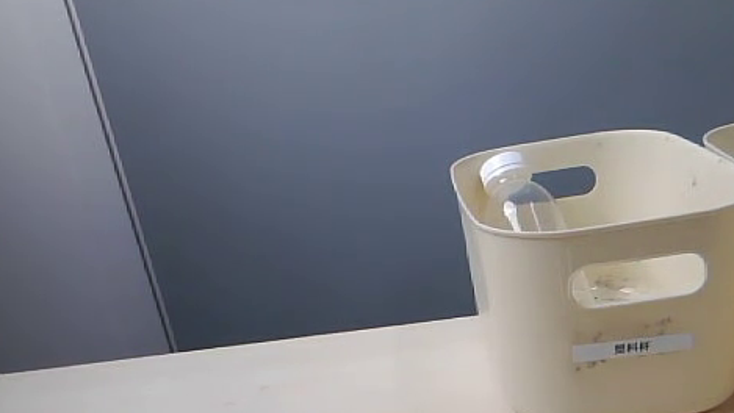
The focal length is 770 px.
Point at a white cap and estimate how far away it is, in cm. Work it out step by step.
Position in the image: (509, 161)
Endpoints: (480, 175), (521, 156)
Size in pixels = sqrt((521 - 480)^2 + (175 - 156)^2) = 45 px
Real size: about 3.7 cm
Depth = focal length * real size / size in pixels = 770 * 3.7 / 45 = 63.3 cm
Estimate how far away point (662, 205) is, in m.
0.65
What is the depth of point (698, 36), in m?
0.92
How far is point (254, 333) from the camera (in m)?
1.11
